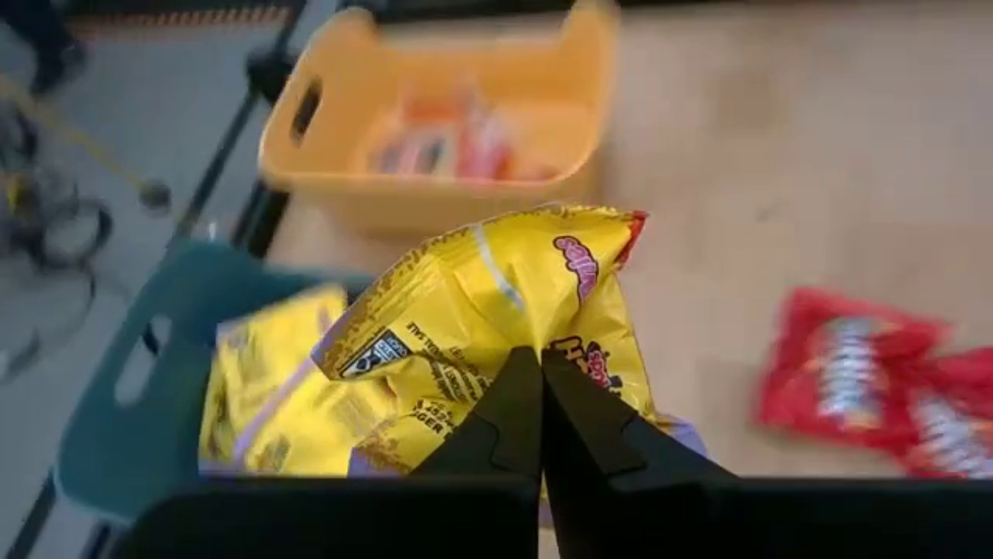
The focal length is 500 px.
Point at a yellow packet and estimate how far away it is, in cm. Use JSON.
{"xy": [505, 286], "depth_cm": 10.3}
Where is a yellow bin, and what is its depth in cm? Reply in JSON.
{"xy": [543, 79], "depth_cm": 34.3}
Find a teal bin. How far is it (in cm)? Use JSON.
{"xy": [126, 465], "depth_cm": 25.2}
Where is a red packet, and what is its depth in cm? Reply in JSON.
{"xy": [849, 339], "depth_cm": 25.3}
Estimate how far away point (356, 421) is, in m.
0.25
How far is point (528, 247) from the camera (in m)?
0.10
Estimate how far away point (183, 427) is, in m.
0.28
